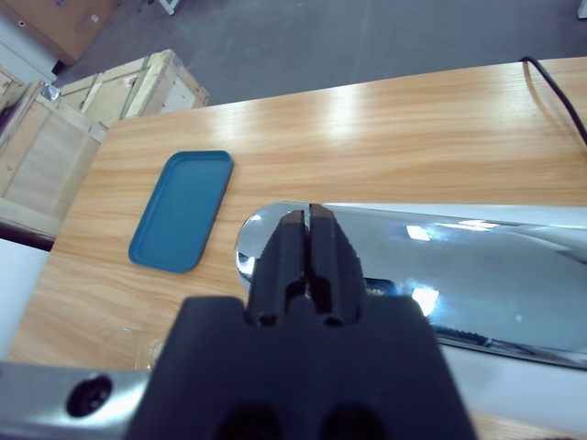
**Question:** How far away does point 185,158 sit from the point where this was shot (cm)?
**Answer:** 58cm

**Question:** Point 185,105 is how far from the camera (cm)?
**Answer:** 121cm

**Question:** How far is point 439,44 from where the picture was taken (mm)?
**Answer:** 1373mm

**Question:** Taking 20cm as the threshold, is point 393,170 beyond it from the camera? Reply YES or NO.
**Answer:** YES

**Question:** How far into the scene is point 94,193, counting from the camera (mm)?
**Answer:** 660mm

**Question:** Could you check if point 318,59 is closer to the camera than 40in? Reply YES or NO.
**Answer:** NO

